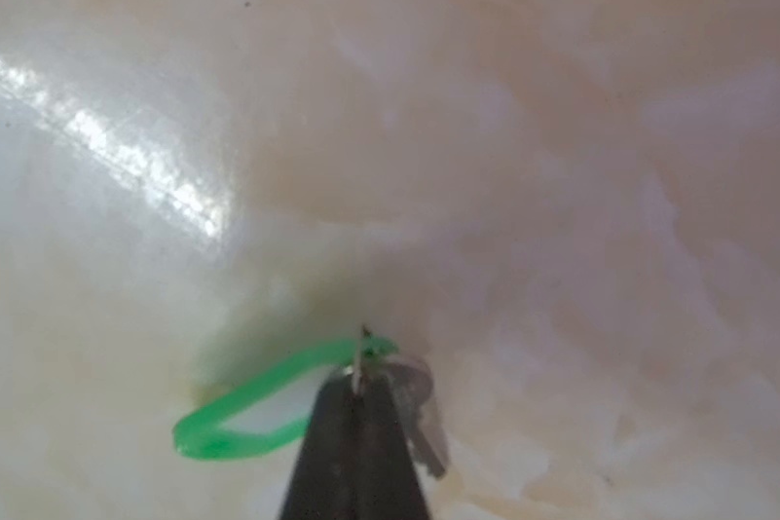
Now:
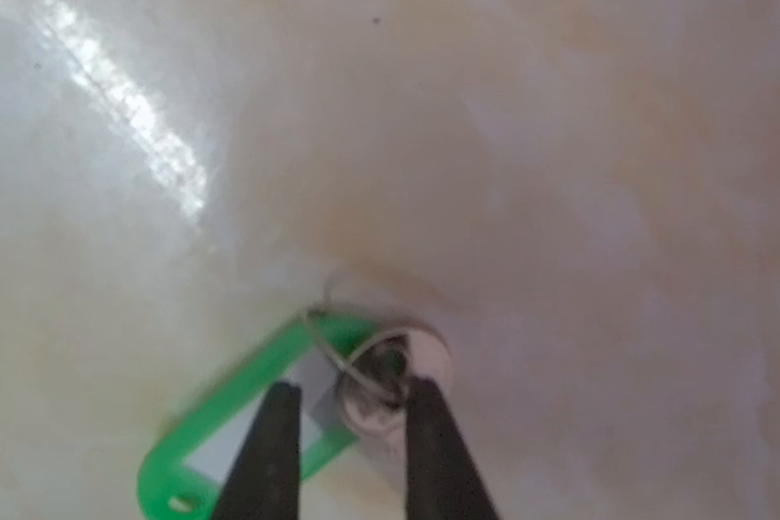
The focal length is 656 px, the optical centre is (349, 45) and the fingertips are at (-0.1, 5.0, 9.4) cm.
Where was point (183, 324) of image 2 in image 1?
[181, 299]
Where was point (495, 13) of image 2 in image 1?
out of view
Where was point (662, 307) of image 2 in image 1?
[557, 162]
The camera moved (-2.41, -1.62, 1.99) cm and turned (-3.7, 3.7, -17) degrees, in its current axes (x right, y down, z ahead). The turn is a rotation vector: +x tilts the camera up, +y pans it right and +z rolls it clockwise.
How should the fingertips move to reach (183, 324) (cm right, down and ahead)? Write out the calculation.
Same point in image 1: (181, 299)
Lens distortion: small
With the camera's turn undone = (181, 299) rotated by (3.7, -3.7, 17) degrees = (78, 191)
Disparity in y = 191 - 324 = -133 px
Pixels from centre = 191 - 45 = 146 px
Depth = (focal length × move down - pixels from centre × move ahead) / disparity = (656 × (-1.62) - 146 × 1.99) / (-133) = (-1062.72 - 290.54) / (-133) = -1353.26 / (-133) = 10.2 cm
Right of the camera ≈ -2.6 cm
Down from the camera ≈ 4.1 cm
Offset = (right, down, depth) - fingertips = (-2.6, 4.1, 10.2) - (-0.1, 5.0, 9.4) = (-2.5, -0.9, 0.8) cm
Between the fingers? maybe
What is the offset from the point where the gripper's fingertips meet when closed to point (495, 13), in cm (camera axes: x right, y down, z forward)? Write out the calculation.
Same point in image 1: out of view, so can't triangulate
Estimated depth ≈ 8.8 cm
Right of the camera = (x - centre x) × depth / focal length = (495 - 349) × 8.8 / 656 = 2.0 cm
Down from the camera = (y - centre y) × depth / focal length = (13 - 45) × 8.8 / 656 = -0.4 cm
Offset = (right, down, depth) - fingertips = (2.0, -0.4, 8.8) - (-0.1, 5.0, 9.4) = (2.1, -5.4, -0.6) cm
Between the fingers? no
